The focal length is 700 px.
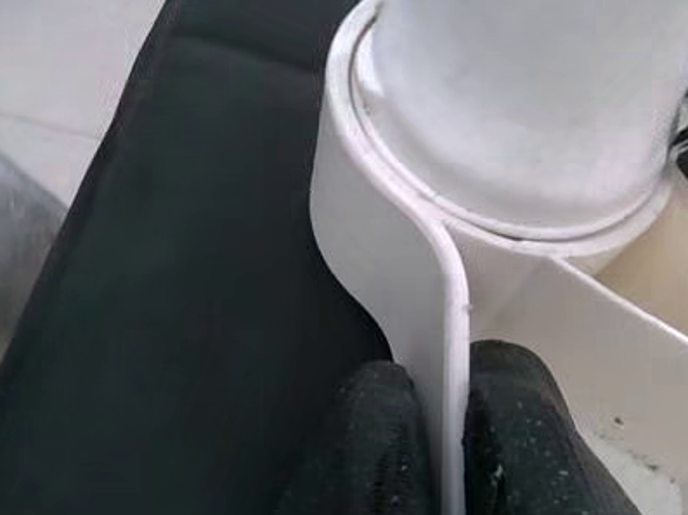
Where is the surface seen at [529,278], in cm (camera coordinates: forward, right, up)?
(10.9, 2.9, -0.3)

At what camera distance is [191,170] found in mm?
145

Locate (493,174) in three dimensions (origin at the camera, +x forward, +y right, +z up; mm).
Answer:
(101, 22, 12)

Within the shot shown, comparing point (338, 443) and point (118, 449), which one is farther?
point (118, 449)

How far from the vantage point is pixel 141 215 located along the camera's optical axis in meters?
0.138

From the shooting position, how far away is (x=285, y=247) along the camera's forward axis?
0.138 meters

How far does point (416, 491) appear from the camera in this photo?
2.39 inches

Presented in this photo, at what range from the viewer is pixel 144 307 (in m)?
0.129

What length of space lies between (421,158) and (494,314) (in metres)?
0.033

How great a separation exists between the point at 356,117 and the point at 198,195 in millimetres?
43

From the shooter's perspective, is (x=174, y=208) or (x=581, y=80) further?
(x=174, y=208)

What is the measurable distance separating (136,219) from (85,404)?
0.123 feet

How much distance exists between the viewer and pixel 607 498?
0.060 m

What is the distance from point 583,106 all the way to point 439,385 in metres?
0.043

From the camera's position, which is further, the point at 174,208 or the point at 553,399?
the point at 174,208

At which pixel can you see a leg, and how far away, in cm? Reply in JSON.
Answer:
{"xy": [583, 42], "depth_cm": 8.2}

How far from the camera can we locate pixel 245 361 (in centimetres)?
12.6

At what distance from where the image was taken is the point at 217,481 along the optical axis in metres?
0.116
